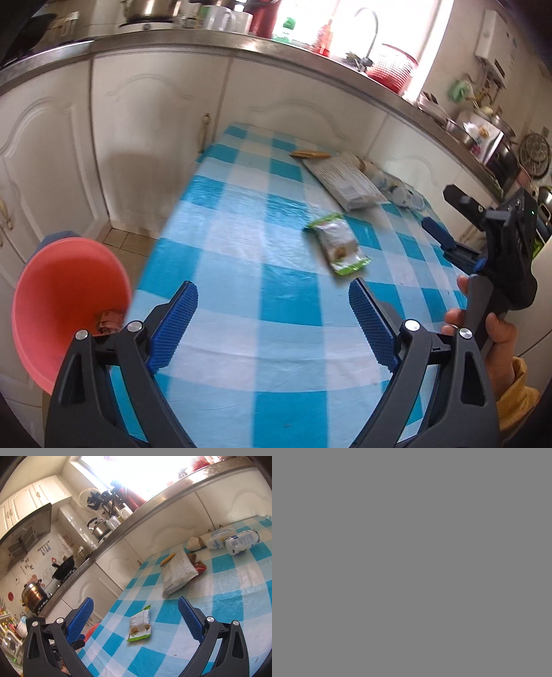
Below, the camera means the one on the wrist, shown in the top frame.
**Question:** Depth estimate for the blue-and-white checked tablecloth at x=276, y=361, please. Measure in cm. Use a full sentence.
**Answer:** The camera is separated from the blue-and-white checked tablecloth at x=276, y=361 by 13.0 cm.

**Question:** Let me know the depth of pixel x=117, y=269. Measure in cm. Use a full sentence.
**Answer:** Pixel x=117, y=269 has a depth from the camera of 21.7 cm.

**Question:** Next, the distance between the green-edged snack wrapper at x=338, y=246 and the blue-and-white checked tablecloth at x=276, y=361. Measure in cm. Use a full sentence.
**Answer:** Taking depth into account, the green-edged snack wrapper at x=338, y=246 and the blue-and-white checked tablecloth at x=276, y=361 are 13.5 cm apart.

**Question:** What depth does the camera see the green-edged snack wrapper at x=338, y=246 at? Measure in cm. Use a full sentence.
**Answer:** Seen from the camera, the green-edged snack wrapper at x=338, y=246 lies at a depth of 21.9 cm.

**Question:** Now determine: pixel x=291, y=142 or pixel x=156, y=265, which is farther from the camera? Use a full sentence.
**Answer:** Given pixel x=291, y=142 and pixel x=156, y=265, the farther one from the lens is pixel x=291, y=142.

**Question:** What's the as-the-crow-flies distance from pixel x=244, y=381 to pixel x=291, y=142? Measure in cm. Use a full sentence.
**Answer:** The direct distance between pixel x=244, y=381 and pixel x=291, y=142 works out to 45.5 cm.

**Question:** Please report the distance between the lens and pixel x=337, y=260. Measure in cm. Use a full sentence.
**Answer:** The depth at pixel x=337, y=260 is 21.7 cm.

